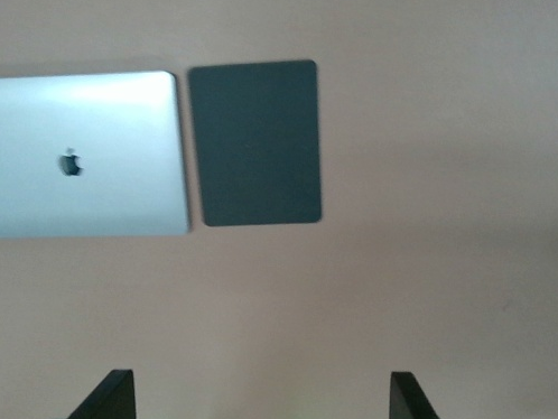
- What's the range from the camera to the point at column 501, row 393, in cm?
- Looks like 63.7 cm.
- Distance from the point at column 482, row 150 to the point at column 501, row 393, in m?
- ~0.375 m
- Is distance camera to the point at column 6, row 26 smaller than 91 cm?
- yes
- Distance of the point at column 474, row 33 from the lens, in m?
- Looks like 0.518 m.
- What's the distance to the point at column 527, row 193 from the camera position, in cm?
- Close to 56.1 cm.
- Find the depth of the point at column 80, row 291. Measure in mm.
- Maybe 638 mm.
